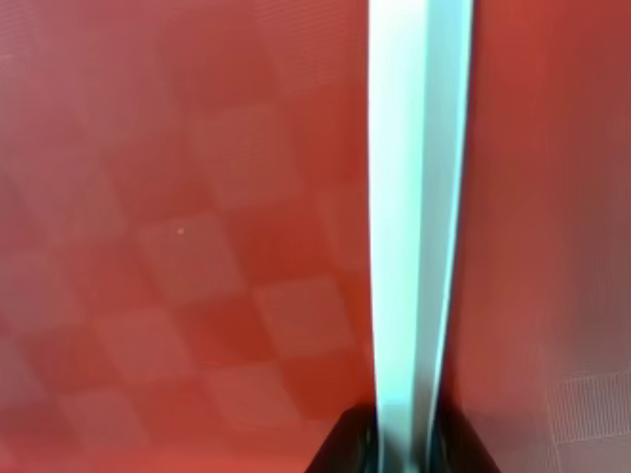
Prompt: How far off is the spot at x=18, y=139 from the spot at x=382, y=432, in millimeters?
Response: 63 mm

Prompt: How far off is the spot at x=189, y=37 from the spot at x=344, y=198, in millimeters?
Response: 27 mm

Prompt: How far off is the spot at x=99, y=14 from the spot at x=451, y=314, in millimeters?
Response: 59 mm

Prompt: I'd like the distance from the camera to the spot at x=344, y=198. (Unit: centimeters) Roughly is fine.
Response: About 8 cm.

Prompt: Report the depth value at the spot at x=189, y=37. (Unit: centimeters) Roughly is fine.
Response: I'd estimate 7 cm.

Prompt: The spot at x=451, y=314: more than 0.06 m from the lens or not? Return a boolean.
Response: true

